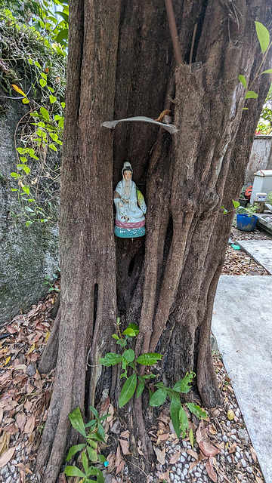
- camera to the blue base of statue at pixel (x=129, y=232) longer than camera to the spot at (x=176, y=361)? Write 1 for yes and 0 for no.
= 0
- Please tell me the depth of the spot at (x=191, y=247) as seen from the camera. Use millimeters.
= 951
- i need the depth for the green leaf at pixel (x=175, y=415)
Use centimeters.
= 87.1
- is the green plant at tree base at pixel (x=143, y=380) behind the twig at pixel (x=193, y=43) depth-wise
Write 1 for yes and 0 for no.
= 1
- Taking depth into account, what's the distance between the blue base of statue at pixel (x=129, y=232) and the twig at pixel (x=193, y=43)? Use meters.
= 0.570
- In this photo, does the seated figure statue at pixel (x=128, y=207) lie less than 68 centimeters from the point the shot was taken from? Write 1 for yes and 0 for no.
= 0
